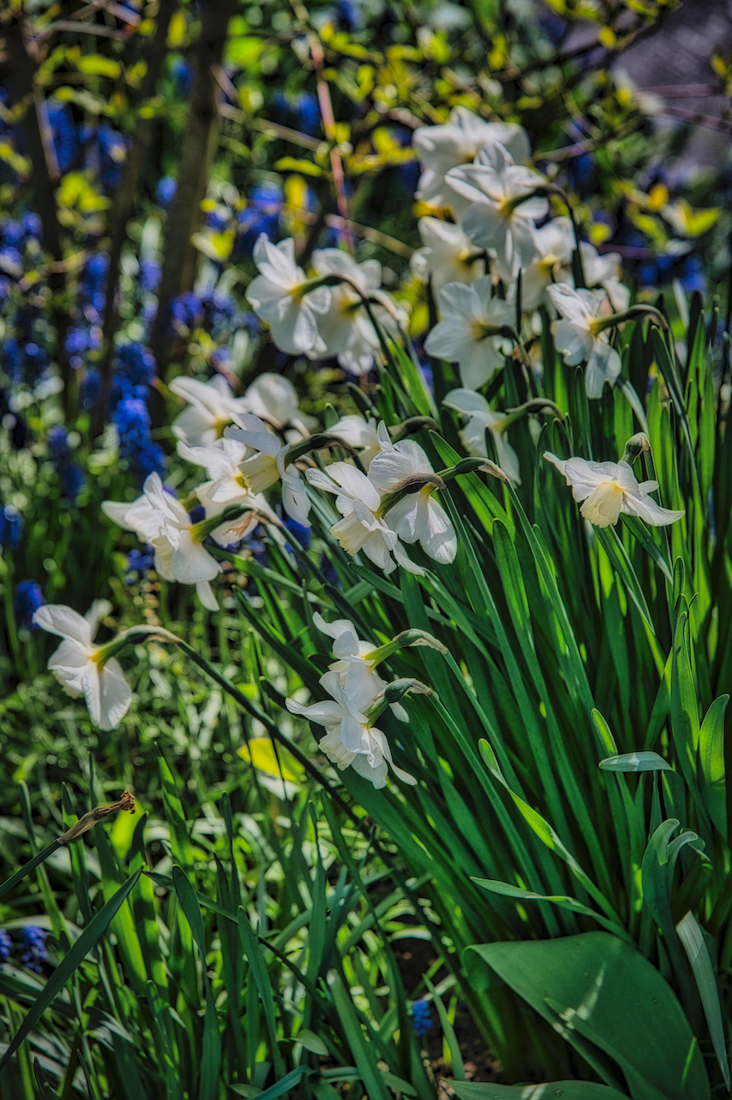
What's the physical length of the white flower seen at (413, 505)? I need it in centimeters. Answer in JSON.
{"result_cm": 6.6}
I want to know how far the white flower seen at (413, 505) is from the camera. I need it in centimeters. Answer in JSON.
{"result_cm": 46.3}
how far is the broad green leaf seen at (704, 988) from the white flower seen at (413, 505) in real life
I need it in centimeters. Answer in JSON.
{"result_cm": 24.0}
